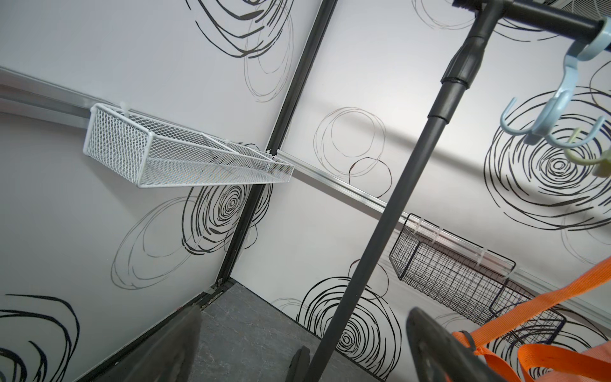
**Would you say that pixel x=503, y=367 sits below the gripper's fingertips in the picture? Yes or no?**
yes

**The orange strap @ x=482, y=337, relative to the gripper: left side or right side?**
right

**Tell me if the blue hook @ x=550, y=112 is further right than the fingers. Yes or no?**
yes

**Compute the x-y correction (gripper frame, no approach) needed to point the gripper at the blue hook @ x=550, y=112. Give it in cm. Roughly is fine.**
28 to the right and 6 up

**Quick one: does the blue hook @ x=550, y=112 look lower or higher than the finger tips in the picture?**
higher

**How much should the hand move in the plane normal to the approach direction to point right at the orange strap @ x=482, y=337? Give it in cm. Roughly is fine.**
23 to the right and 19 down

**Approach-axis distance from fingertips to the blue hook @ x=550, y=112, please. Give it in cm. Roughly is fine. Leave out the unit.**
19

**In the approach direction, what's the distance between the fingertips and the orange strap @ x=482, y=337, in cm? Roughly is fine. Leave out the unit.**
10

